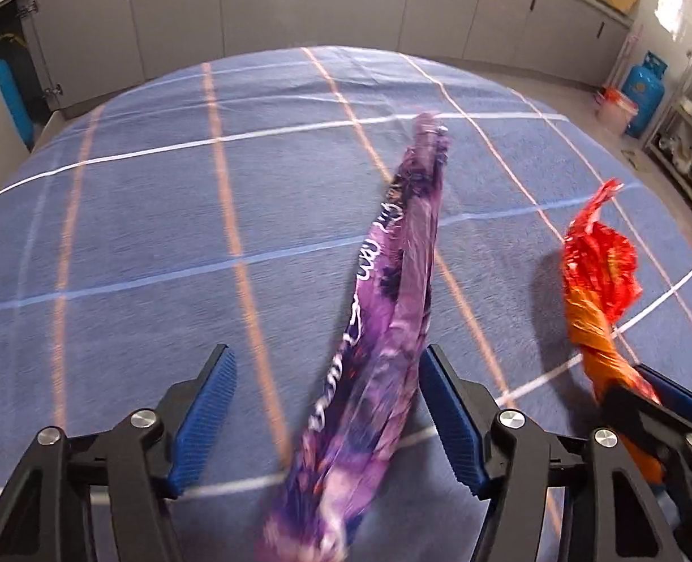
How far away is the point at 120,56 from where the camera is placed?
1.015 meters

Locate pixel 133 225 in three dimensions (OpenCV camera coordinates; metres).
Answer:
(-0.104, -0.026, 0.148)

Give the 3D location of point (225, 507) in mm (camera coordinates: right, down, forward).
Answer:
(-39, 78, 95)

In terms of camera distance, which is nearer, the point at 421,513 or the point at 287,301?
the point at 421,513

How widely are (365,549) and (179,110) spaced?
0.259 metres

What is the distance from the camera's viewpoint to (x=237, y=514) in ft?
0.310

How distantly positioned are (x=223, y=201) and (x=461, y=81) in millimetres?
233

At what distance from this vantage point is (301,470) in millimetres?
104

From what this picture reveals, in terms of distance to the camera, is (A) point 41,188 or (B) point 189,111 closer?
(A) point 41,188

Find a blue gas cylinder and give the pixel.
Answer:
(639, 89)

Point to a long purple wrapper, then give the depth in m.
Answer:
[381, 333], 0.131 m

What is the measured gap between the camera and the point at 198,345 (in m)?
0.125

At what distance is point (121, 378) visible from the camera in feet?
0.366

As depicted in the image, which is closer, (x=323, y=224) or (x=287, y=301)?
(x=287, y=301)

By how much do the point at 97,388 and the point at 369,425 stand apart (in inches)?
4.13

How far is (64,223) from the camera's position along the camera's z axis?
0.139 m

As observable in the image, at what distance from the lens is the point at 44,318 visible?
11.4cm

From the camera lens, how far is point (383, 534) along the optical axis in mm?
97

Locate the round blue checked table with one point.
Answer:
(127,242)

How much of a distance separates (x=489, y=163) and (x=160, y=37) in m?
1.512
